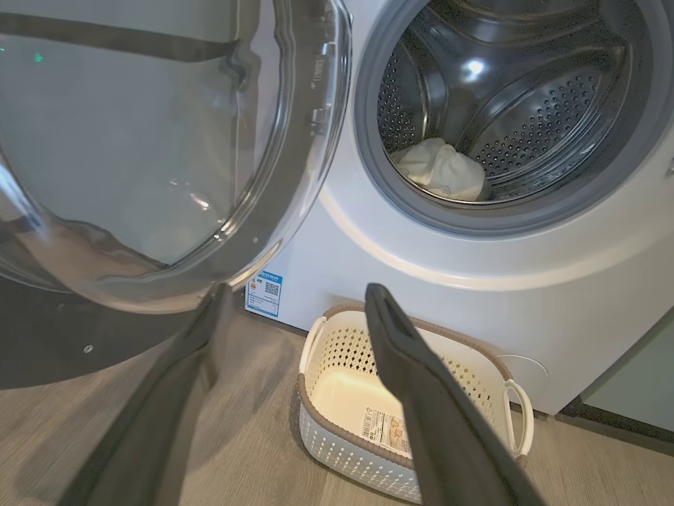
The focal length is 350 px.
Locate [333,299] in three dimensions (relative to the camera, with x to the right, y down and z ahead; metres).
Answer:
(-0.007, 0.083, 0.616)

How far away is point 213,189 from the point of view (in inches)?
12.90

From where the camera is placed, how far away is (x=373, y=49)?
1.288ft

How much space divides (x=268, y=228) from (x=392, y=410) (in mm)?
429

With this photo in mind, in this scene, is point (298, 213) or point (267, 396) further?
point (267, 396)

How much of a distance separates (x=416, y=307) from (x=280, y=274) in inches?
9.43

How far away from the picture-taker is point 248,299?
2.238ft

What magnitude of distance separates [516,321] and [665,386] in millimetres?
238

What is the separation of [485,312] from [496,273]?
6.6 centimetres

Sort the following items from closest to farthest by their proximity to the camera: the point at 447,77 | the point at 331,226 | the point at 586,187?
the point at 586,187 → the point at 331,226 → the point at 447,77

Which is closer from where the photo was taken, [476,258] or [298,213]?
[298,213]

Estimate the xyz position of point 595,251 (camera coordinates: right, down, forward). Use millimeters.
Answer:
(326, -2, 461)

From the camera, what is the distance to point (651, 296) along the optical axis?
1.518ft

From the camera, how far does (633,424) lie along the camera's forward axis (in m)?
0.617

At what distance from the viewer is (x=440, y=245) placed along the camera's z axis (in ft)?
1.702

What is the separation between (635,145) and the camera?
1.267ft

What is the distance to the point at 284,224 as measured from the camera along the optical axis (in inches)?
12.93

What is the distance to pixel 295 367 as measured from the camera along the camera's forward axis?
64.9 cm

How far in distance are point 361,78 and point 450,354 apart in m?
0.442

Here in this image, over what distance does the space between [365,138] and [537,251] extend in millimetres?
276

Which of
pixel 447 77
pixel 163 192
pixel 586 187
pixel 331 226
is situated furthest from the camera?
pixel 447 77

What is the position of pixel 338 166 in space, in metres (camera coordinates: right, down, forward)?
(0.002, -0.121, 0.485)
